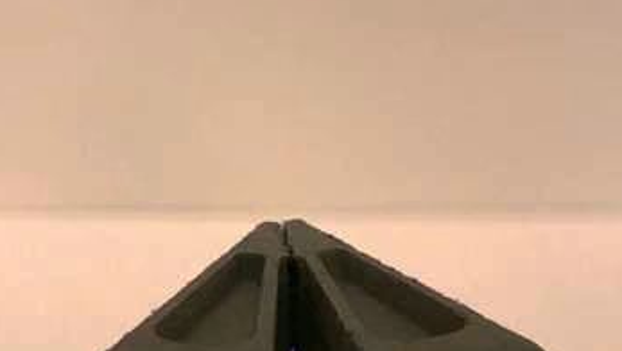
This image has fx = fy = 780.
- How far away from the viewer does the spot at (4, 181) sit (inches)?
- It's about 26 inches away.
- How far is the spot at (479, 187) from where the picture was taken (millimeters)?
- Estimated at 706 millimeters.
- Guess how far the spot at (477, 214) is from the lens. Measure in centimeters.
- About 72 centimeters.
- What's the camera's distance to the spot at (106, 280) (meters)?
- 0.62 meters from the camera.
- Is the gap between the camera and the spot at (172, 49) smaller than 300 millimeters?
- no
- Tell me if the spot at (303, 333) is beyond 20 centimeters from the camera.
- no
